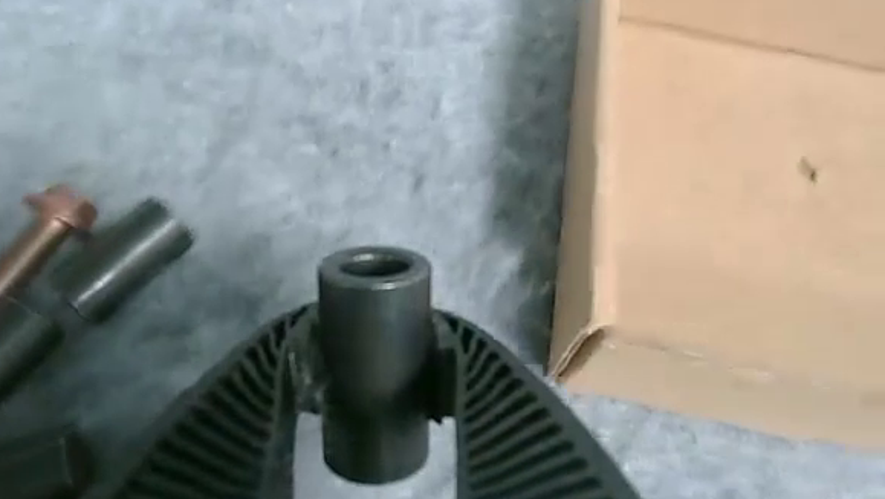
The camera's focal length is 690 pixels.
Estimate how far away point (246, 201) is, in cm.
20.5
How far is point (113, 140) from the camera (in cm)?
21.3
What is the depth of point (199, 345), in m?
0.180
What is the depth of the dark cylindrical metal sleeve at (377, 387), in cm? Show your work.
Actual span ≈ 4.0 cm
Opposite edges: (372, 247), (382, 481)
Span in the image = √((382 - 372)² + (481 - 247)²) = 234 px
Depth = focal length · actual span / span in the image = 690 · 4.0 / 234 = 11.8 cm
